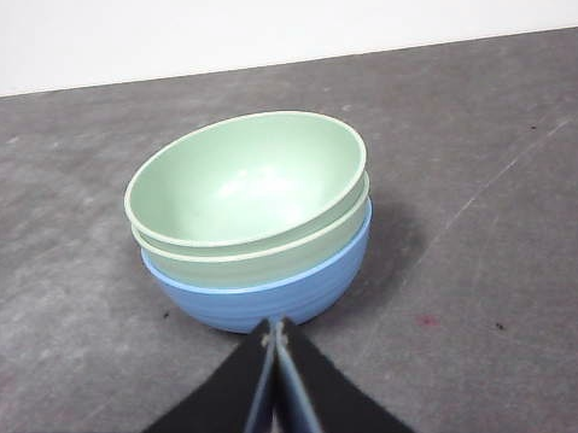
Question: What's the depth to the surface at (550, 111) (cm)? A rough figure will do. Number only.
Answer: 49

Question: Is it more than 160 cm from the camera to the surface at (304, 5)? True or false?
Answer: false

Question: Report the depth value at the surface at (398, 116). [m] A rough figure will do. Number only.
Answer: 0.54

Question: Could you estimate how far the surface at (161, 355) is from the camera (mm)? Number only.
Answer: 314

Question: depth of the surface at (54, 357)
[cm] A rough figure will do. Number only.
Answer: 33

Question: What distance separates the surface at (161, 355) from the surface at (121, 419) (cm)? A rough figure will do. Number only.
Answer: 4

